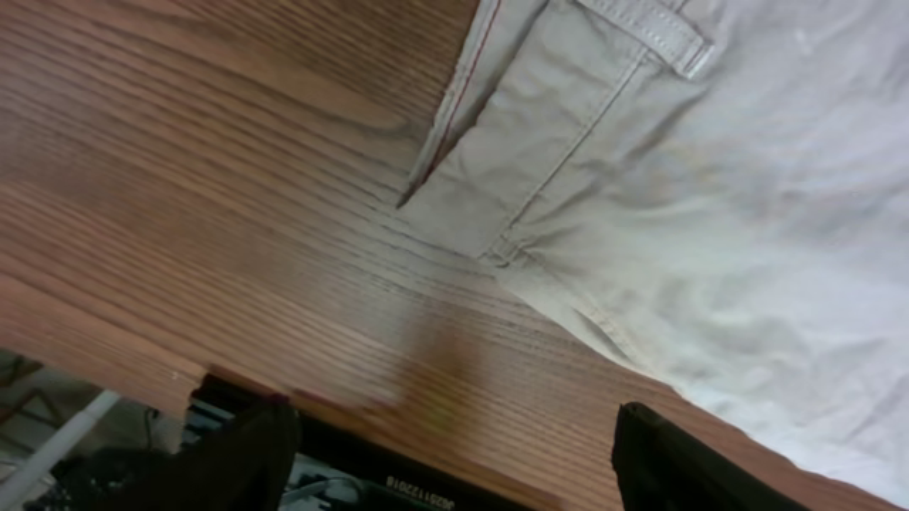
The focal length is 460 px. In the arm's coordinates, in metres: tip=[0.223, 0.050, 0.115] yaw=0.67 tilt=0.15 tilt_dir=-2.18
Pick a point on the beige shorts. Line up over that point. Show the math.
Beige shorts: pixel (671, 182)
Going straight down, the gripper lands at: (494, 198)
Gap right in the picture ≈ 0.073 m
Gap up in the picture ≈ 0.013 m
Picture right, in the arm's axes = (cos(yaw), sin(yaw)) = (cos(0.67), sin(0.67)) = (0.784, 0.621)
Picture up, in the arm's axes = (-sin(yaw), cos(yaw)) = (-0.621, 0.784)
Move = gap right * picture right + gap up * picture up = 0.073 * (0.784, 0.621) + 0.013 * (-0.621, 0.784) = (0.049, 0.056) m
New position = tip + move = (0.223, 0.050) + (0.049, 0.056) = (0.272, 0.106) m
Length of the move = sqrt(0.049^2 + 0.056^2) = 0.074 m
Lined up to begin with (within 0.02 m)? 0.074 >= 0.02, so no
